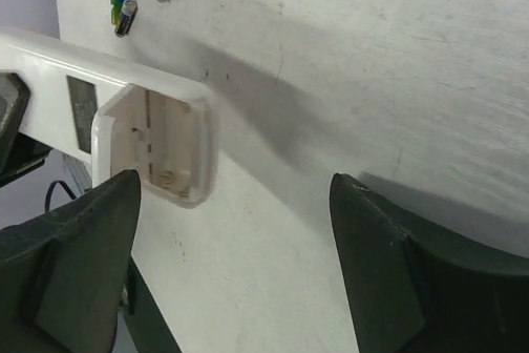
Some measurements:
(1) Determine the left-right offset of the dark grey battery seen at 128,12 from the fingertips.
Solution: 3.3 inches to the left.
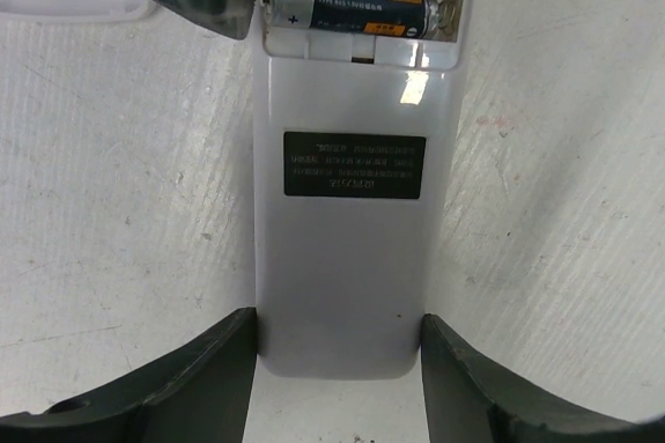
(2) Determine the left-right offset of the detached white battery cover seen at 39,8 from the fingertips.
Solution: 3.1 inches to the left.
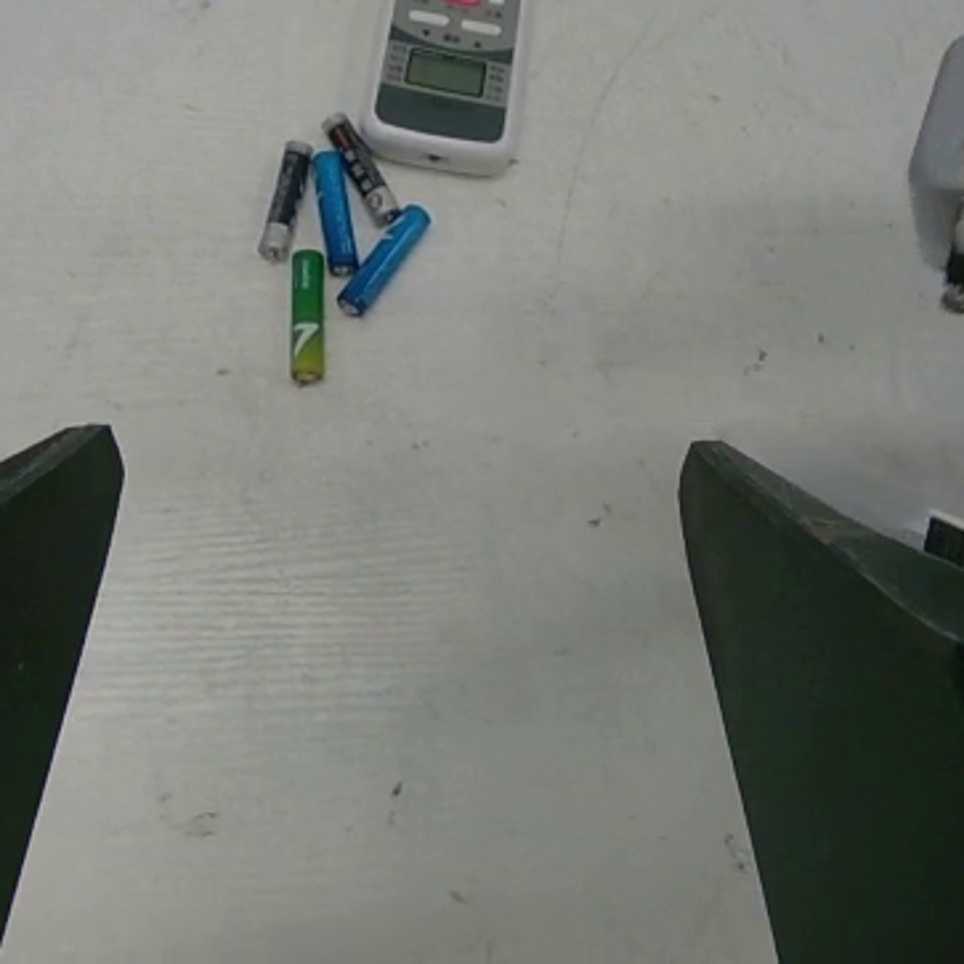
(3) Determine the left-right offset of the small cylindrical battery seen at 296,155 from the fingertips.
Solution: 1.7 inches to the left.
